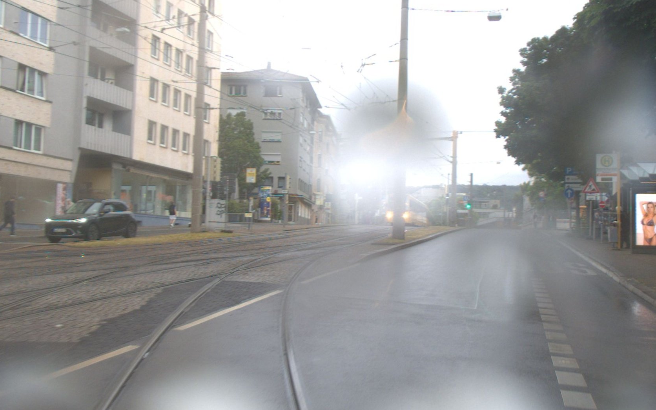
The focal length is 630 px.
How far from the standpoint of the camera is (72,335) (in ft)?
22.8

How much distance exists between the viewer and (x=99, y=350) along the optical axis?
6.35 meters

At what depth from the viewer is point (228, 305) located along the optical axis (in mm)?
9222

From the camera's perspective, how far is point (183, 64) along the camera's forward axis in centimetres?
4593

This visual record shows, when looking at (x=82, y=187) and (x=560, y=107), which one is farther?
(x=82, y=187)

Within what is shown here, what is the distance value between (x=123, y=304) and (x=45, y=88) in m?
28.5

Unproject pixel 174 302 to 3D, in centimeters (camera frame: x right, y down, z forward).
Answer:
(-233, 141, 956)

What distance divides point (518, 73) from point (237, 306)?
30.6 metres

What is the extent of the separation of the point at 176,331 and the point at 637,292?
9.46 m

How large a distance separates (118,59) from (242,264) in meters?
27.6

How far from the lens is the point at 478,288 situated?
12291mm

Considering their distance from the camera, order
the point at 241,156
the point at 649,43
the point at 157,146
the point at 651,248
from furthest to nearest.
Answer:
the point at 241,156 > the point at 157,146 > the point at 651,248 > the point at 649,43

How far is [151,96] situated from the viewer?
41886 mm

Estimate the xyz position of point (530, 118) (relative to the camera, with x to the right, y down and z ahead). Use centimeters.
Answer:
(1057, -431, 3321)

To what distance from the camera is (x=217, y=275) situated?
13018 mm

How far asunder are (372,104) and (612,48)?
16168 millimetres

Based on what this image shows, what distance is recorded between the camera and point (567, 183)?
4069cm

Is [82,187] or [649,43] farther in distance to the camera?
[82,187]

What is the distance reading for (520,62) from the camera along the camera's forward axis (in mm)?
36914

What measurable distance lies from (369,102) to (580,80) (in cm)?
1266

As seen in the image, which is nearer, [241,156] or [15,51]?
[15,51]

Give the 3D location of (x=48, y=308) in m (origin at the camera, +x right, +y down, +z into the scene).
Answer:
(-3.82, 1.35, 8.61)

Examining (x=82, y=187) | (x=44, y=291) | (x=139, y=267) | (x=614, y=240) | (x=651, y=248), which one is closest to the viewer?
(x=44, y=291)
